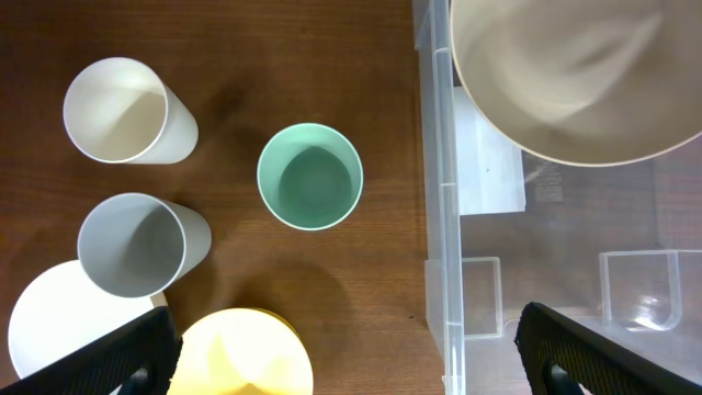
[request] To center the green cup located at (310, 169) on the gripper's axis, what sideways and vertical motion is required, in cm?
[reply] The gripper should go 3.8 cm left and 5.1 cm down.
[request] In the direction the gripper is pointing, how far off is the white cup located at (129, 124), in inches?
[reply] 9.5 in ahead.
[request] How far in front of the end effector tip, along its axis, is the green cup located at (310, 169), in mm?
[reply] 243 mm in the pointing direction.
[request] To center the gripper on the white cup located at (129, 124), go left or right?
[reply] The white cup located at (129, 124)? left.
